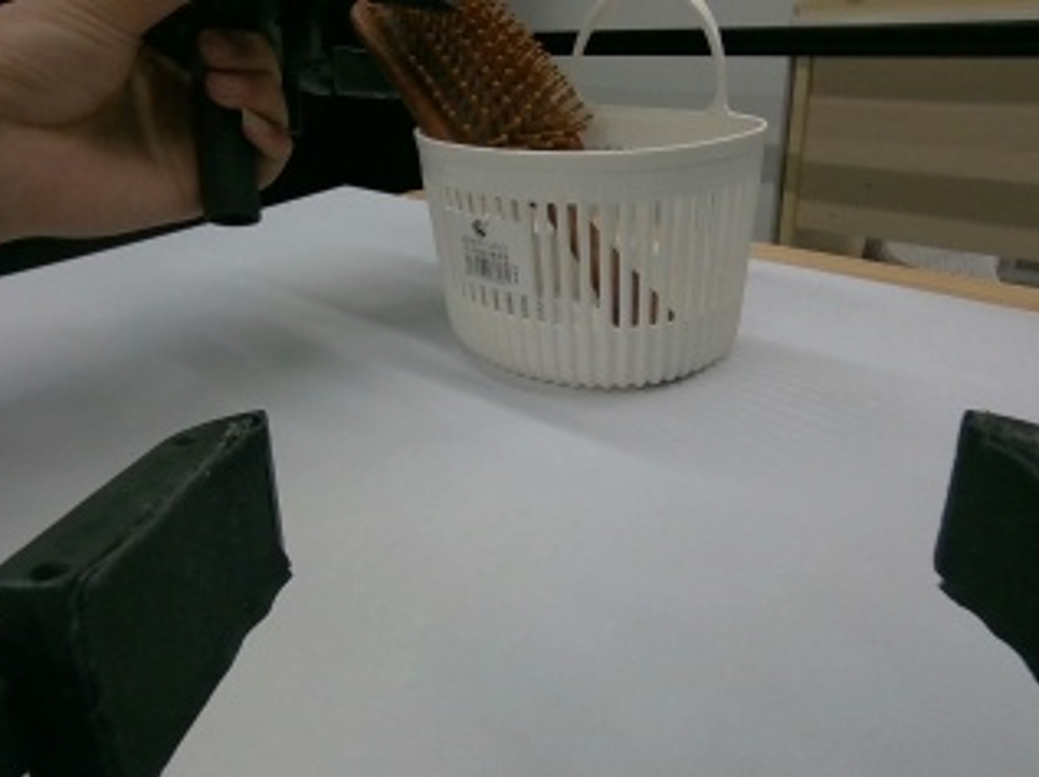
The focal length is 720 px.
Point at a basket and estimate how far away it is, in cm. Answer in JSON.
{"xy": [588, 237], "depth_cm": 27.3}
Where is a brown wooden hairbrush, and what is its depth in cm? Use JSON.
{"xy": [490, 93], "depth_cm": 32.2}
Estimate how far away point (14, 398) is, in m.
0.33
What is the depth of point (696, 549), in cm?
22.0
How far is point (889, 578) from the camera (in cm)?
20.4
